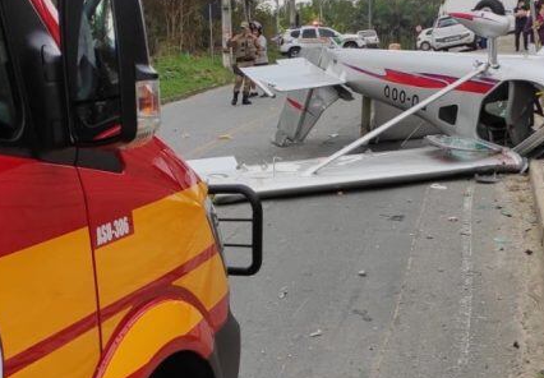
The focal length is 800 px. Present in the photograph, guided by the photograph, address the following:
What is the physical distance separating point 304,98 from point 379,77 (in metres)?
1.10

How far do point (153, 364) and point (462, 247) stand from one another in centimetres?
494

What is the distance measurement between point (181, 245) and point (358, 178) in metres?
6.45

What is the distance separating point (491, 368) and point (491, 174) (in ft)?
16.0

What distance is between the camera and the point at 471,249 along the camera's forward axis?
6568mm

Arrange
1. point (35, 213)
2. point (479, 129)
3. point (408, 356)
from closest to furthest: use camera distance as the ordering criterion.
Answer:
point (35, 213) → point (408, 356) → point (479, 129)

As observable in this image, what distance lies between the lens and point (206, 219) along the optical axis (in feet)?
8.70

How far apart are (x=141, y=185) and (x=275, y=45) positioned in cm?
4412

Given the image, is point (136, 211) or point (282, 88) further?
point (282, 88)

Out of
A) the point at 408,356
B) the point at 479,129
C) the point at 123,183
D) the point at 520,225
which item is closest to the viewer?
the point at 123,183

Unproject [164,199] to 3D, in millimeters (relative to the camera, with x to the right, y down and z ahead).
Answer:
(-315, 31, 2327)

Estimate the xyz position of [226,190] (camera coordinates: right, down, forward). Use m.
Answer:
(-0.17, 0.01, 3.01)

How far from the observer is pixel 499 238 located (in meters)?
6.82

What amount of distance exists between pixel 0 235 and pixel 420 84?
356 inches

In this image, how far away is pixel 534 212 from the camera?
748 cm

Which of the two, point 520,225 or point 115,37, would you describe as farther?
point 520,225

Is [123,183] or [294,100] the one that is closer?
[123,183]

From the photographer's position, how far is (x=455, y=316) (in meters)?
5.21

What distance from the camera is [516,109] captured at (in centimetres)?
968

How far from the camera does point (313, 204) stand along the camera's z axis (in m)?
8.33

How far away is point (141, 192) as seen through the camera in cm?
219

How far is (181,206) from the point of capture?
245cm

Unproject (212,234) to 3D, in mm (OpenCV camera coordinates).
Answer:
(-201, 152, 2702)
